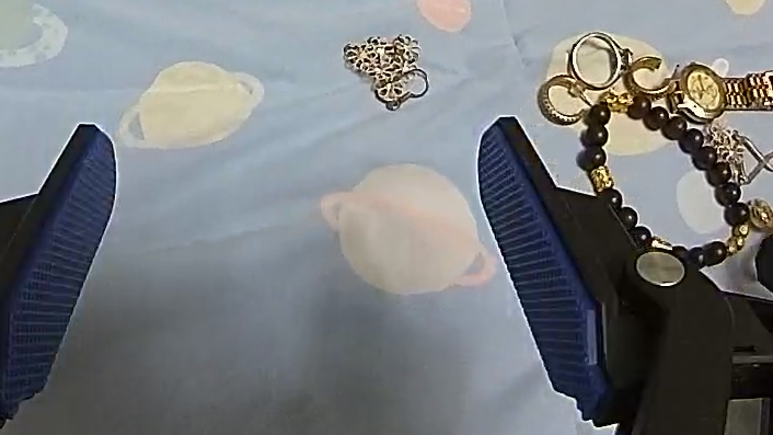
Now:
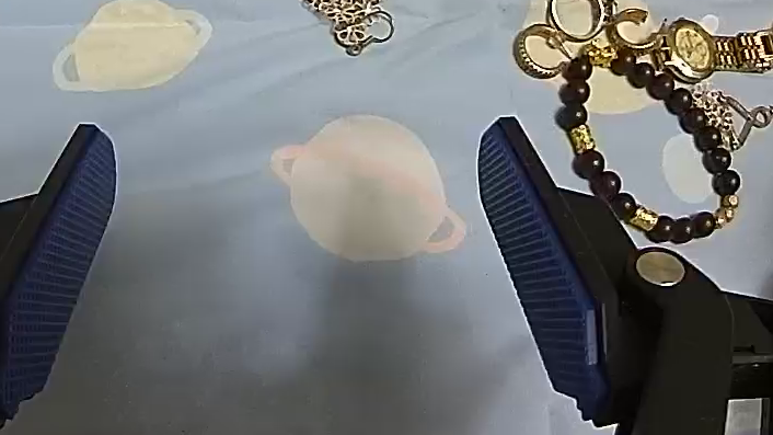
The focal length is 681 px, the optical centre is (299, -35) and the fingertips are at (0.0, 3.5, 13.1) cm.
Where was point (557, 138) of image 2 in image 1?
[578, 179]
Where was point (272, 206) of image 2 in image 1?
[319, 249]
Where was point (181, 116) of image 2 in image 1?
[234, 169]
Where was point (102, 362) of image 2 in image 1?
[155, 396]
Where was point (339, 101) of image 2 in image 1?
[379, 152]
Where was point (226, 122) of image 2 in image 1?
[275, 173]
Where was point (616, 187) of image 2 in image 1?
[633, 221]
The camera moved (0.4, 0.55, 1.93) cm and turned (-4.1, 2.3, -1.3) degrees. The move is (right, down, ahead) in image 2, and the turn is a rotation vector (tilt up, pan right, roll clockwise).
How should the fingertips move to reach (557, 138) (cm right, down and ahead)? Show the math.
In image 1: (578, 179)
Lens distortion: too large to triangulate
Depth by eye ≈ 18.1 cm
Right of the camera ≈ 7.4 cm
Down from the camera ≈ 4.9 cm
From the fingertips = (right, down, depth) − fingertips = (7.4, 4.9, 18.1) − (0.0, 3.5, 13.1) = (7.4, 1.4, 5.0) cm
Between the fingers? no
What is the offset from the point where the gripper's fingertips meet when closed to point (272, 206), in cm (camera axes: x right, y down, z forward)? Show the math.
In image 1: (319, 249)
Lens distortion: too large to triangulate
Depth by eye ≈ 16.3 cm
Right of the camera ≈ -0.7 cm
Down from the camera ≈ 6.0 cm
From the fingertips = (right, down, depth) − fingertips = (-0.7, 6.0, 16.3) − (0.0, 3.5, 13.1) = (-0.7, 2.5, 3.2) cm
Between the fingers? no
